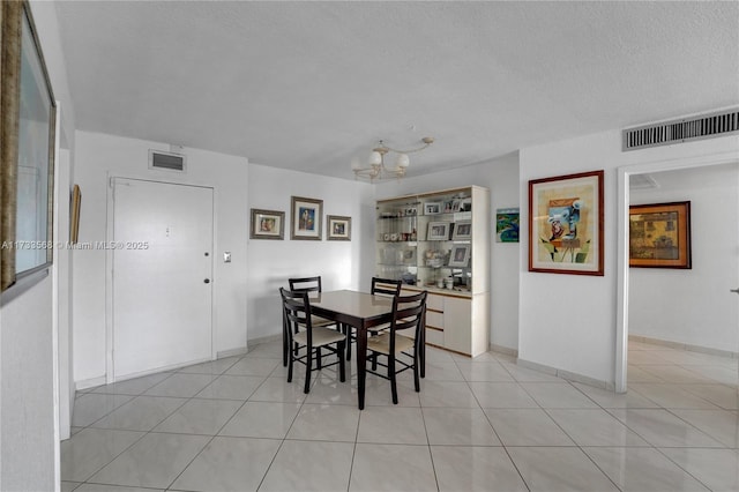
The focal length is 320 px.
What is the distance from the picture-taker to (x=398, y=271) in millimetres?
5133

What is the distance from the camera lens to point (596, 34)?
1.68 metres

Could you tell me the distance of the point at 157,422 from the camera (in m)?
2.52

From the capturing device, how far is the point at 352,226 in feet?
17.9

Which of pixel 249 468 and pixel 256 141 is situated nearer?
pixel 249 468

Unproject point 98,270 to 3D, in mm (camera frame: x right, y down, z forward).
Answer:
(-2667, 245, 3186)

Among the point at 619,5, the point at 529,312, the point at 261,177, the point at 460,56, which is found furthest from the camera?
the point at 261,177

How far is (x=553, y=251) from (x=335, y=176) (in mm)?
3205

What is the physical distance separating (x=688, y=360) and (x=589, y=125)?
3.21m

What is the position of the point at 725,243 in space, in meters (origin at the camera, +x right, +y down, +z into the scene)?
(4.43, -0.04, 4.02)

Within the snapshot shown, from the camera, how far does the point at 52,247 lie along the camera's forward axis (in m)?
1.41

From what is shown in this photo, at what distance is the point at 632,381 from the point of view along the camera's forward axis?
129 inches

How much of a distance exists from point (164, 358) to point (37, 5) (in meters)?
3.31

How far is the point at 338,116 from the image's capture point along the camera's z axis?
8.91 feet

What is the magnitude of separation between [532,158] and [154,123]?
12.4 feet

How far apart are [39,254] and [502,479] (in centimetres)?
248

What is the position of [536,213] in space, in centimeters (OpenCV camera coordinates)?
(181, -36, 351)

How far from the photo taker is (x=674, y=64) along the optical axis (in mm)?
1949

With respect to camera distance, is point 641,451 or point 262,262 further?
point 262,262

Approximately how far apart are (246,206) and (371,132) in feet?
6.52

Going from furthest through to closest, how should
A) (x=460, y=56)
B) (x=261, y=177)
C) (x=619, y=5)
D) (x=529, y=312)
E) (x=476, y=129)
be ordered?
(x=261, y=177)
(x=529, y=312)
(x=476, y=129)
(x=460, y=56)
(x=619, y=5)

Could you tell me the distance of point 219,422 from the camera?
8.29 ft

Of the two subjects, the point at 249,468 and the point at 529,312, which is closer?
the point at 249,468
